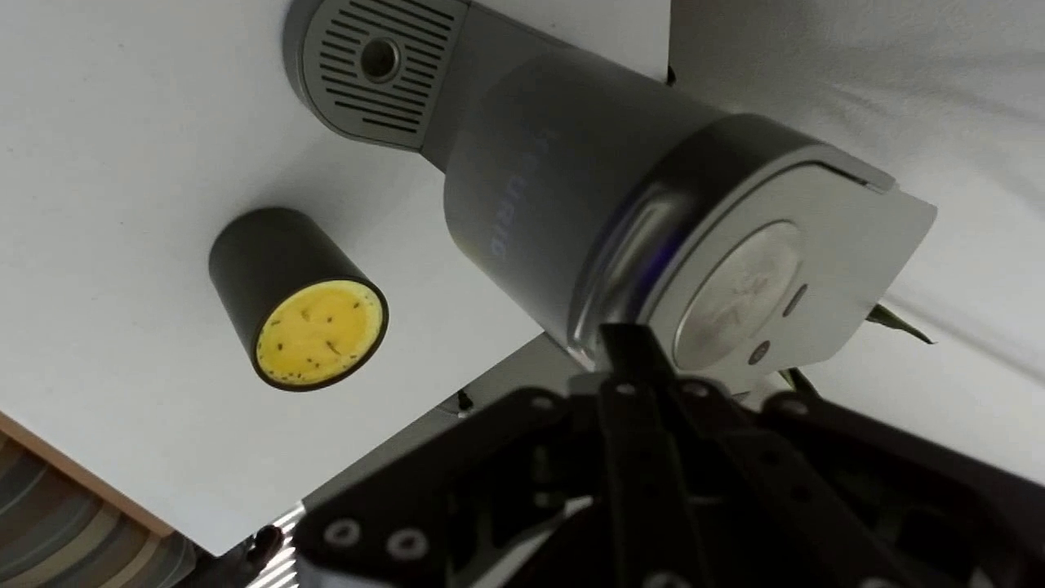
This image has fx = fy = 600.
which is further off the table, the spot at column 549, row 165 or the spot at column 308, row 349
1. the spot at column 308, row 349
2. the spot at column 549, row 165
2
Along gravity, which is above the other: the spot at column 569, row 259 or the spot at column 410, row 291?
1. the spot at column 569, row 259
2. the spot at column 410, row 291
1
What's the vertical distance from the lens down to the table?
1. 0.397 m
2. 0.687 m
1
